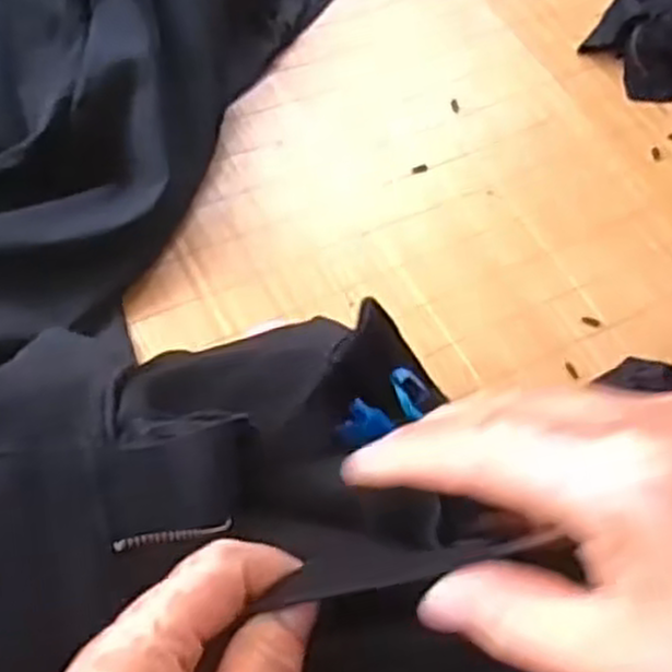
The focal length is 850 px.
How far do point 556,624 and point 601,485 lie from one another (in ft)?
0.133

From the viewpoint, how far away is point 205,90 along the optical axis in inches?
41.15

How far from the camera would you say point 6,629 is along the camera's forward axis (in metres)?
0.267

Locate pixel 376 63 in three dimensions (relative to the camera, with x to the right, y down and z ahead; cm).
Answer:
(5.9, -38.7, 121.2)

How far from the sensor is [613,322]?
1.030m

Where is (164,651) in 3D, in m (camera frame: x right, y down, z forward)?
(-0.047, 0.087, 0.238)

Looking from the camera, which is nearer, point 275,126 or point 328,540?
point 328,540

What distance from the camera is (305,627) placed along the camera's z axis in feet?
0.873

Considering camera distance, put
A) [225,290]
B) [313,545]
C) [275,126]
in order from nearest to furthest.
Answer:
1. [313,545]
2. [225,290]
3. [275,126]

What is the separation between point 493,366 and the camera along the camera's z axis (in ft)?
3.161

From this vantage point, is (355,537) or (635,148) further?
(635,148)

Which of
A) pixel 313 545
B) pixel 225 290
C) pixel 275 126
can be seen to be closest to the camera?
pixel 313 545

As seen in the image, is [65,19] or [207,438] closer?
[207,438]

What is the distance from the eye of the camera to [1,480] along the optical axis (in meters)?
0.282

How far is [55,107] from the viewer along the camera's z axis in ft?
3.170

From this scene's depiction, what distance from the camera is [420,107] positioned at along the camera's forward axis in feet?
3.852

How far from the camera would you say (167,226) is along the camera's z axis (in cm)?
98.6

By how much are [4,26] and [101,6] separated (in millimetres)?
110

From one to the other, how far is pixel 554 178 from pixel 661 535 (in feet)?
3.187

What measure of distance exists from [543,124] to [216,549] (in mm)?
1012

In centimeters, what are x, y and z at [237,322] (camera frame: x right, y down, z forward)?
(-11.1, -1.5, 98.1)

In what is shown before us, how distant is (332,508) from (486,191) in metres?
0.818

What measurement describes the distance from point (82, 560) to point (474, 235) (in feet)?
2.724
